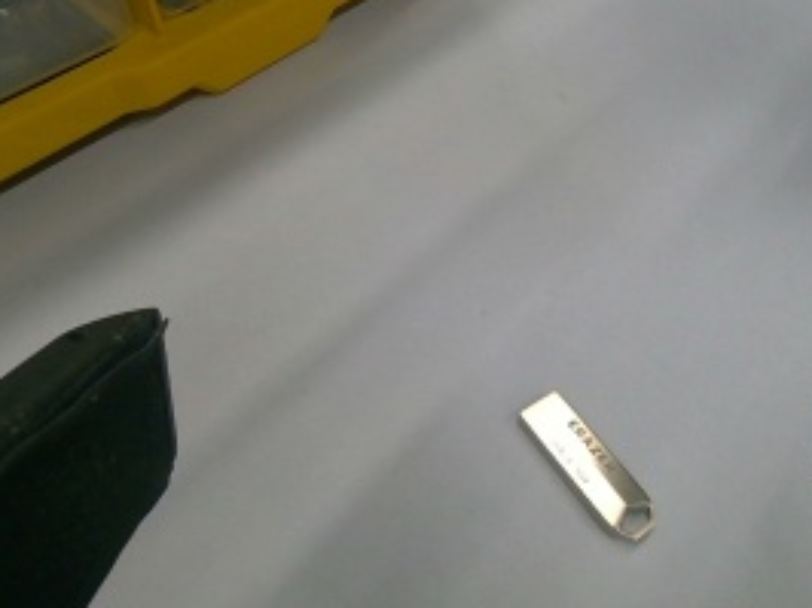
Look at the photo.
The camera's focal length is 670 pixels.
**Question:** From the image, estimate how long the small silver metal tag at column 587, row 462 really is.
(A) 7.1 centimetres (B) 3.8 centimetres
**Answer:** B

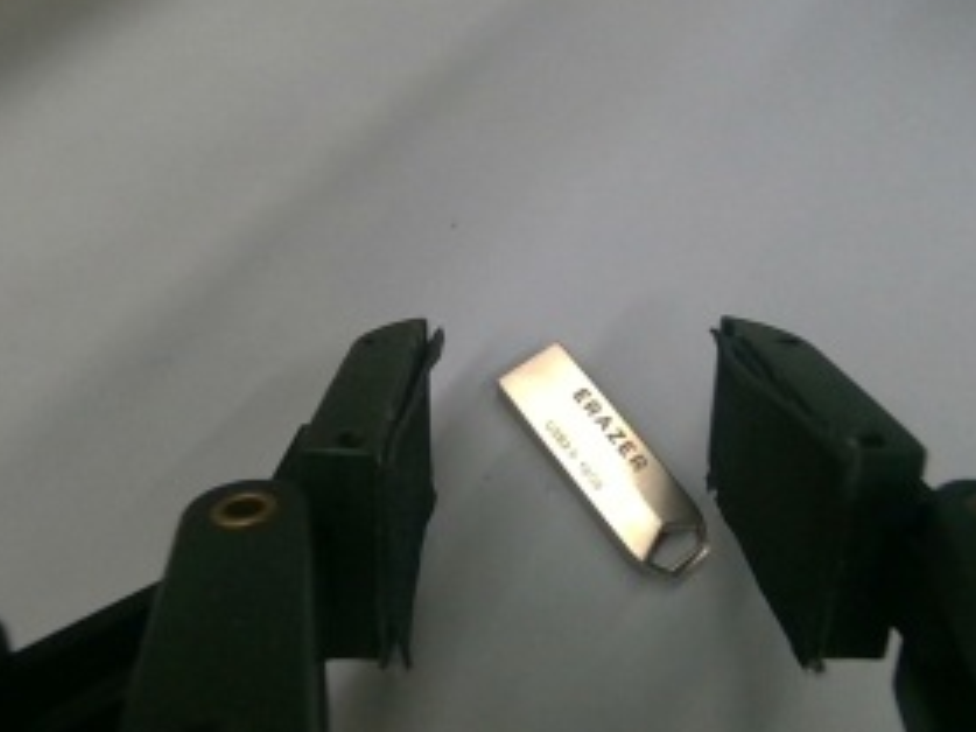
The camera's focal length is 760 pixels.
**Question:** From the image, estimate how long the small silver metal USB stick at column 603, row 453 really is.
(A) 1.4 centimetres (B) 1.9 centimetres (C) 2.7 centimetres (D) 3.8 centimetres
**Answer:** D

